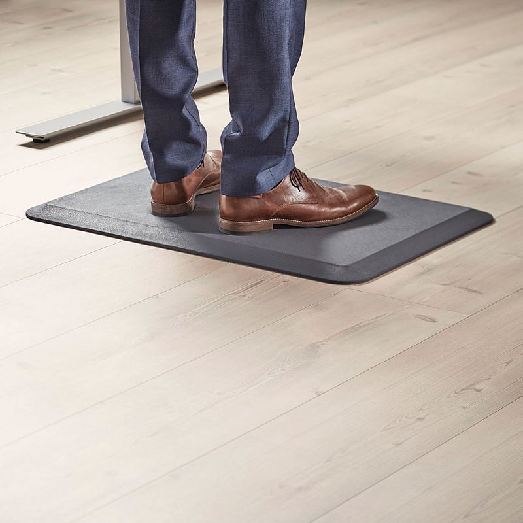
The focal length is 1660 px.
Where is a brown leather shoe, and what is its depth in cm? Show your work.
Location: (295, 205)
Opposite edges: (220, 214), (377, 196)
Size in pixels = sqrt((377 - 220)^2 + (214 - 196)^2) = 158 px
Real size: about 28.3 cm
Distance = focal length * real size / size in pixels = 1660 * 28.3 / 158 = 297.3 cm
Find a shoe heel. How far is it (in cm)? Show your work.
Location: (244, 227)
Opposite edges: (218, 226), (272, 227)
Size in pixels = sqrt((272 - 218)^2 + (227 - 226)^2) = 54 px
Real size: about 9.6 cm
Distance = focal length * real size / size in pixels = 1660 * 9.6 / 54 = 295.1 cm
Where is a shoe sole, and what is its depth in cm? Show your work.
Location: (272, 222)
Opposite edges: (219, 229), (376, 202)
Size in pixels = sqrt((376 - 219)^2 + (229 - 202)^2) = 159 px
Real size: about 28.5 cm
Distance = focal length * real size / size in pixels = 1660 * 28.5 / 159 = 297.5 cm
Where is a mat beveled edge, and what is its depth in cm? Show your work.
Location: (221, 254)
Opposite edges: (28, 210), (334, 280)
Size in pixels = sqrt((334 - 28)^2 + (280 - 210)^2) = 314 px
Real size: about 55.2 cm
Distance = focal length * real size / size in pixels = 1660 * 55.2 / 314 = 291.8 cm
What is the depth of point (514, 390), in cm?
243.7
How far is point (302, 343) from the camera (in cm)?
257.2
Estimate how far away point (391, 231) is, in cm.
296.7
